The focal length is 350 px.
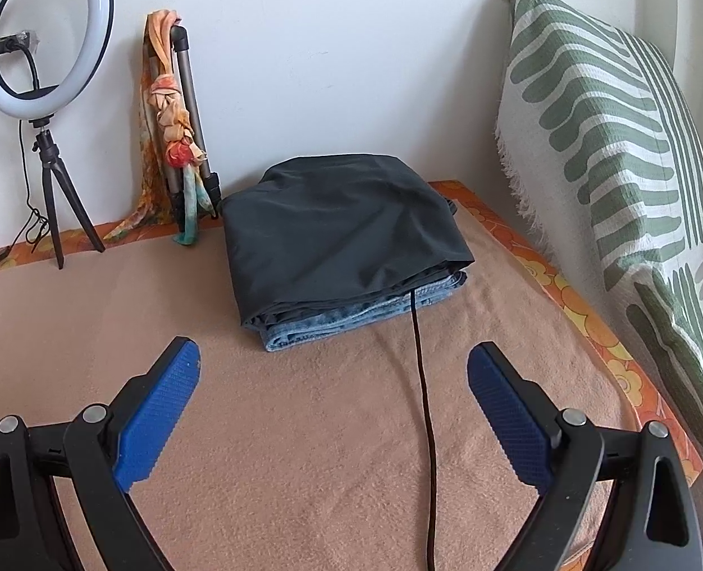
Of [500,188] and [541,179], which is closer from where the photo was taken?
[541,179]

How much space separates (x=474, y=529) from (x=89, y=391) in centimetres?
36.6

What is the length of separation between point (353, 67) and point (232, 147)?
0.23 meters

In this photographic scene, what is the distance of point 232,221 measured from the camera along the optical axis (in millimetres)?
355

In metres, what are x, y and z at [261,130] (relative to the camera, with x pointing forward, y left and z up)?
(0.486, 0.138, 0.238)

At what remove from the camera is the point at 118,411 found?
2.67 inches

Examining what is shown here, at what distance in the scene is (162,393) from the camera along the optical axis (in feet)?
0.27

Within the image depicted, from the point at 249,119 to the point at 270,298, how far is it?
32.8cm

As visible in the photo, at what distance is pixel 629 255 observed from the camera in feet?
1.16

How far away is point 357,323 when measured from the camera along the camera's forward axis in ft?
1.16

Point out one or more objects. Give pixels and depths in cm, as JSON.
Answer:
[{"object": "peach blanket", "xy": [301, 454], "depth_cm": 25.3}, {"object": "green-striped pillow", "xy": [610, 146], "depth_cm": 35.8}, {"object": "dark drawstring", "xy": [431, 445], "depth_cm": 26.3}, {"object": "orange floral sheet", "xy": [570, 308], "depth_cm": 37.9}]

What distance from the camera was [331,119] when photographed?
50.7cm

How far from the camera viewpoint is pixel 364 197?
0.40m

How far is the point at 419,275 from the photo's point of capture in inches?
13.68

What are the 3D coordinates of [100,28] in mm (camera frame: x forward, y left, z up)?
(235, 291, 290)

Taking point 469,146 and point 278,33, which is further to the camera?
point 469,146

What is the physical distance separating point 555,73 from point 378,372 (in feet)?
1.65

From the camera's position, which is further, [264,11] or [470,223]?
[470,223]
